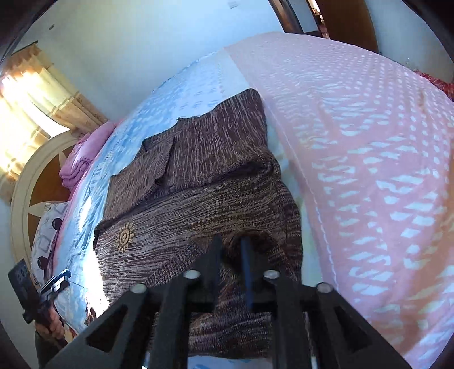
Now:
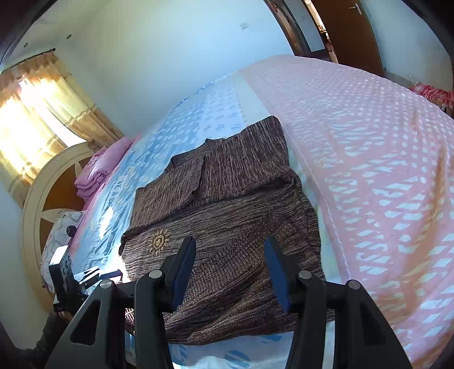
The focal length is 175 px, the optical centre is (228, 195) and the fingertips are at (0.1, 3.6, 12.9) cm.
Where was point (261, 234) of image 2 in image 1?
[226, 235]
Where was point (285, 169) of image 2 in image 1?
[261, 150]
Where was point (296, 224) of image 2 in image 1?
[271, 225]
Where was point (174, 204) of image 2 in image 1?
[139, 194]
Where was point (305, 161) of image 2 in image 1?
[288, 141]
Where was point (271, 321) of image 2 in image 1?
[235, 346]
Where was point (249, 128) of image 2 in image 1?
[223, 103]
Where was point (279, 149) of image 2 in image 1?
[255, 126]
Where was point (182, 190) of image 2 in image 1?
[148, 178]
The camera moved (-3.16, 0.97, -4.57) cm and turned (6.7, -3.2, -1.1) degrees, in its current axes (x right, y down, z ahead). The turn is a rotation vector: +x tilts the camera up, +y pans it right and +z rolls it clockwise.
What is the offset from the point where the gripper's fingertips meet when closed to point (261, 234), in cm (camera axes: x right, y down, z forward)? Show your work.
Same point in image 1: (226, 235)
Lens distortion: small
With the camera's turn undone = (226, 235) rotated by (-6.7, 3.2, 1.1) degrees = (235, 257)
Parallax in x = 235 − 261 = -26 px
Pixels from centre = 235 − 228 = 7 px
Depth = (focal length × move right − pixels from centre × move ahead) / parallax = (175 × (-3.16) − 7 × (-4.57)) / (-26) = (-553 − (-31.99)) / (-26) = -521.01 / (-26) = 20.0 cm
Right of the camera = (x − centre x) × depth / focal length = (261 − 228) × 20.0 / 175 = 3.8 cm
Down from the camera = (y − centre y) × depth / focal length = (234 − 195) × 20.0 / 175 = 4.5 cm
From the fingertips = (right, down, depth) − fingertips = (3.8, 4.5, 20.0) − (0.1, 3.6, 12.9) = (3.7, 0.9, 7.1) cm
Would closing now pinch that exact spot? no
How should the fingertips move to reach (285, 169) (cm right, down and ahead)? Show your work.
Same point in image 1: (261, 150)
Lens distortion: too large to triangulate
Estimated depth ≈ 21.7 cm
Right of the camera ≈ 7.4 cm
Down from the camera ≈ -3.4 cm
From the fingertips = (right, down, depth) − fingertips = (7.4, -3.4, 21.7) − (0.1, 3.6, 12.9) = (7.3, -7.0, 8.8) cm
Would closing now pinch that exact spot? no
